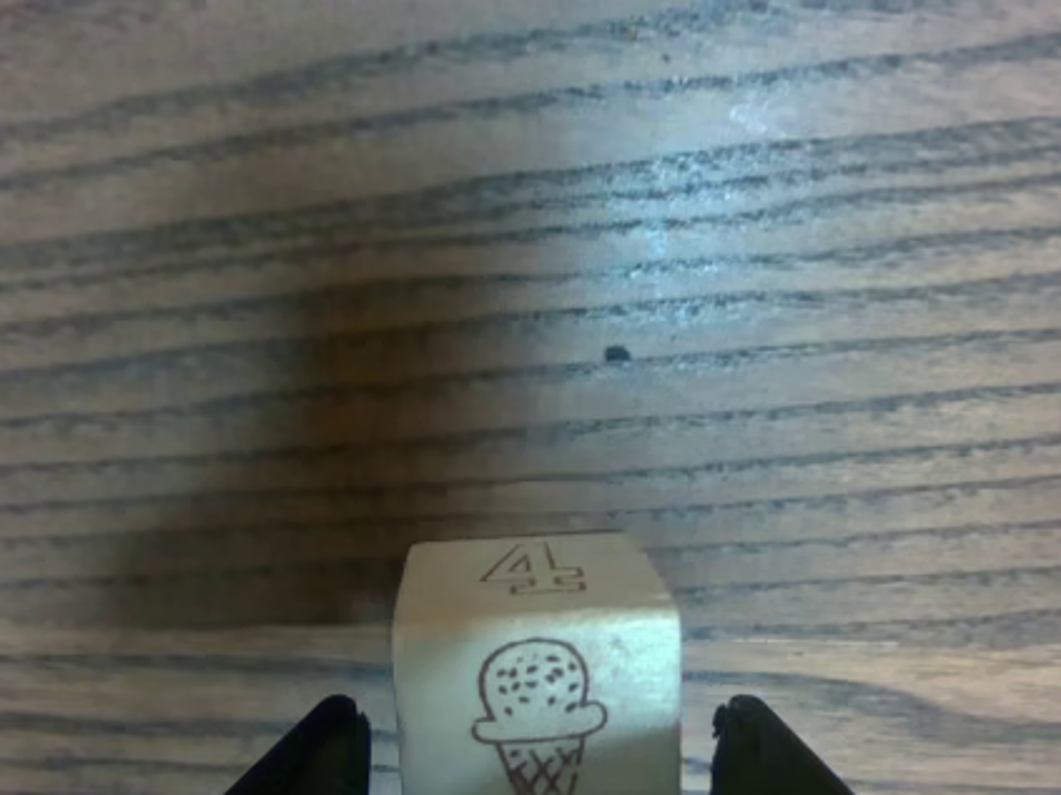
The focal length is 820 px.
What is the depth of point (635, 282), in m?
0.107
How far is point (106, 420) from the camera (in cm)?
10.7
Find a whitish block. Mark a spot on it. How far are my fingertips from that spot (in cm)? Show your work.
Where the fingertips would meet: pixel (521, 741), depth ≈ 9.5 cm
Whitish block: pixel (535, 623), depth ≈ 8.4 cm
Ahead = object depth − fingertip depth = 8.4 − 9.5 = -1.1 cm
Right of the fingertips ≈ 0.2 cm
Down from the fingertips ≈ -1.6 cm
Straight-line distance = √(ahead² + right² + down²) = √((-1.1)² + 0.2² + (-1.6)²) = 2.0 cm
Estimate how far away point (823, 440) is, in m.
0.113
